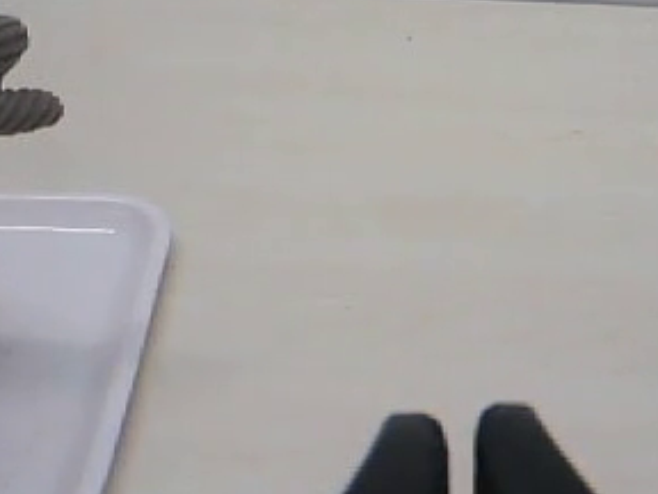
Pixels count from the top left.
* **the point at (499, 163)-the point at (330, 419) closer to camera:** the point at (330, 419)
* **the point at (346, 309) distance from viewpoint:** 43.9 cm
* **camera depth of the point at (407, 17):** 67.1 cm
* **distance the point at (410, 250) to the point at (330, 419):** 10.7 cm
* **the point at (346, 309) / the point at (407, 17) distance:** 28.6 cm
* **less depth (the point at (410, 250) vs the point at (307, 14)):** the point at (410, 250)
